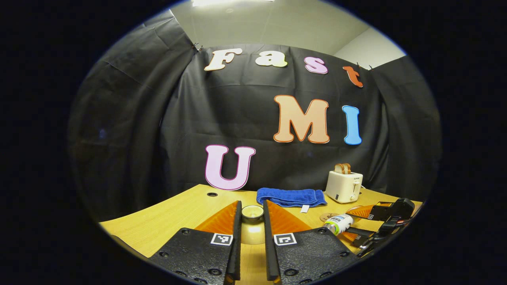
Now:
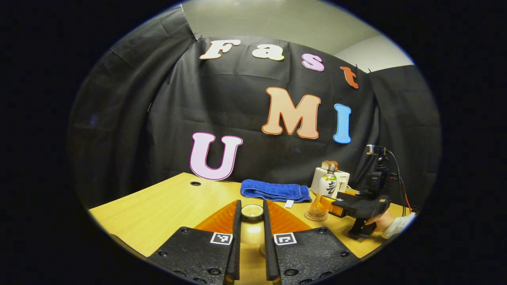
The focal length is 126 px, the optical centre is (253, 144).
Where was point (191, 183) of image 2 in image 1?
[207, 194]
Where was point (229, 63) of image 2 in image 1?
[235, 73]
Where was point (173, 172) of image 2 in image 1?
[189, 184]
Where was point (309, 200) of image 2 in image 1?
[325, 204]
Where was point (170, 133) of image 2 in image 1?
[183, 146]
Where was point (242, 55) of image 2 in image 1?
[245, 64]
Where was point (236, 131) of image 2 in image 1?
[248, 141]
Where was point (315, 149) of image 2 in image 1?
[327, 152]
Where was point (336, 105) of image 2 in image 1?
[343, 107]
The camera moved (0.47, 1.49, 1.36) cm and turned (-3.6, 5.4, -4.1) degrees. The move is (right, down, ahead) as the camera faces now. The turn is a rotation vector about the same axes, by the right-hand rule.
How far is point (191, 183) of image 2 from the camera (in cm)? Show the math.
Same point in image 1: (207, 194)
Lens distortion: too large to triangulate
Depth ≈ 53.4 cm
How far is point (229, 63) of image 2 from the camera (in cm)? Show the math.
Same point in image 1: (235, 73)
Lens distortion: too large to triangulate
Depth ≈ 71.1 cm
